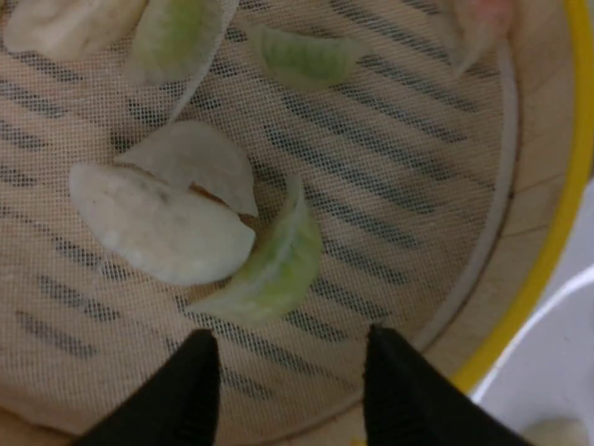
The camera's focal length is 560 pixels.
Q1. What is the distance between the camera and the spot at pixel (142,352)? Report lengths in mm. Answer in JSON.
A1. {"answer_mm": 182}

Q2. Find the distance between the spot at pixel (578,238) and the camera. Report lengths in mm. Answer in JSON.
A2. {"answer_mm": 226}

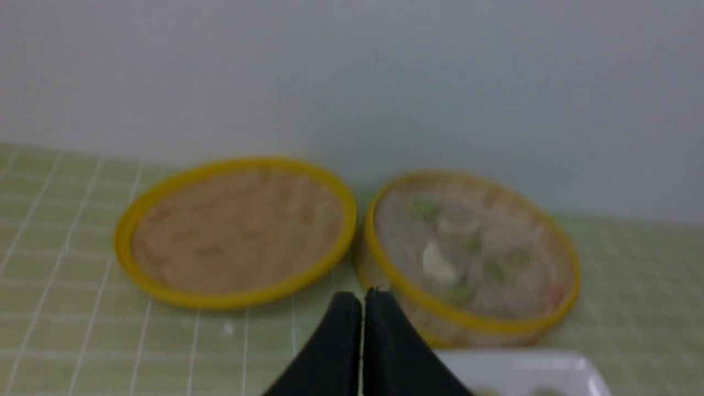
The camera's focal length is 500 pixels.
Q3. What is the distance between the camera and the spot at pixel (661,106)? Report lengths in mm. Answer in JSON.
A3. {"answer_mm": 635}

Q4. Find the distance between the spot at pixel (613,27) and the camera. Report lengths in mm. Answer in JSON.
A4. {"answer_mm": 547}

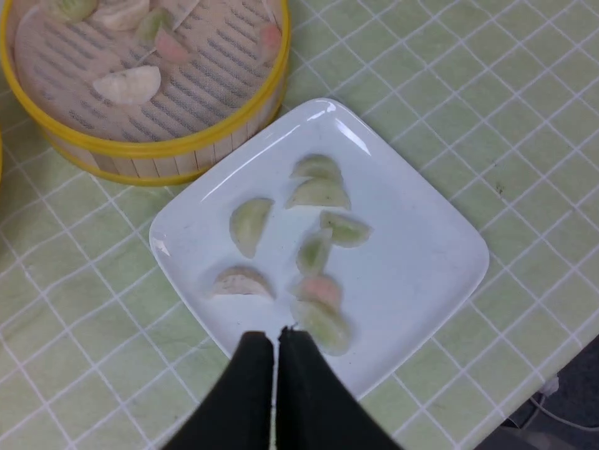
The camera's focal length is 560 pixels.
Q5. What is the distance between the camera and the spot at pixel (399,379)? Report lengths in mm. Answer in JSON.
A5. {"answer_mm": 477}

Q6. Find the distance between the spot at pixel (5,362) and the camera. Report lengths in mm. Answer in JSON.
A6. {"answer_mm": 449}

